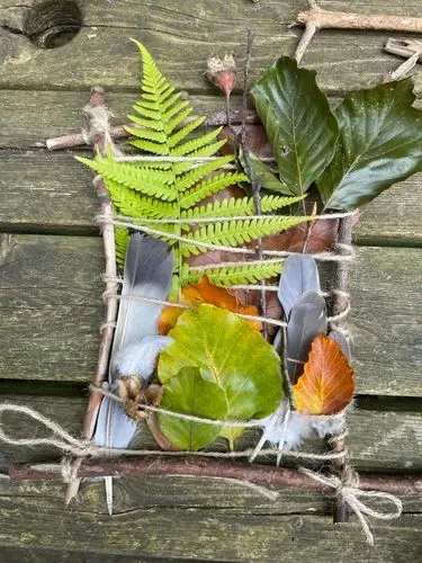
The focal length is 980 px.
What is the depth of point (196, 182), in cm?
65.6
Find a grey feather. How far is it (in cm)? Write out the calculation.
Location: (135, 332)
Edge pixels: (113, 447), (153, 240)
Span in the image = sqrt((153 - 113)^2 + (447 - 240)^2) = 211 px
Actual span: about 13.5 cm
Distance from the camera = focal length * actual span / span in the image = 980 * 13.5 / 211 = 62.7 cm
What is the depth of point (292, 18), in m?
0.711
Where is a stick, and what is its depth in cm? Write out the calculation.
Location: (109, 303)
Edge pixels: (69, 499), (102, 90)
Span in the image = sqrt((102 - 69)^2 + (499 - 90)^2) = 410 px
Actual span: about 26.9 cm
Distance from the camera = focal length * actual span / span in the image = 980 * 26.9 / 410 = 64.3 cm
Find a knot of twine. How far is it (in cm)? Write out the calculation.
Location: (356, 497)
Edge pixels: (301, 467), (393, 519)
Span in the image = sqrt((393 - 301)^2 + (519 - 467)^2) = 106 px
Actual span: about 6.7 cm
Distance from the camera = focal length * actual span / span in the image = 980 * 6.7 / 106 = 61.9 cm
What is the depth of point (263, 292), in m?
0.631
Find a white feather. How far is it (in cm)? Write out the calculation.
Location: (141, 357)
Edge pixels: (117, 373), (170, 338)
Span in the image = sqrt((170 - 117)^2 + (373 - 338)^2) = 64 px
Actual span: about 4.0 cm
Distance from the camera = focal length * actual span / span in the image = 980 * 4.0 / 64 = 61.2 cm
